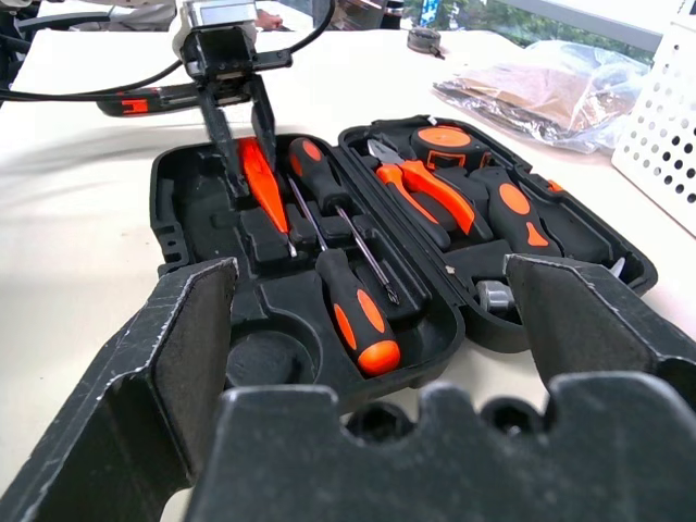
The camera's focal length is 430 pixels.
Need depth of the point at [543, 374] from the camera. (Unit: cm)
8.6 centimeters
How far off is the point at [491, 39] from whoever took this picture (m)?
0.776 meters
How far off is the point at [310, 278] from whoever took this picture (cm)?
24.1 centimeters
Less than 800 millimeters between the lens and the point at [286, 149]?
yep
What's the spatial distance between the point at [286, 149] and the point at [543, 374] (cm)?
30.4 centimeters
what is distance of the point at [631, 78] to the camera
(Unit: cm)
47.8 centimeters
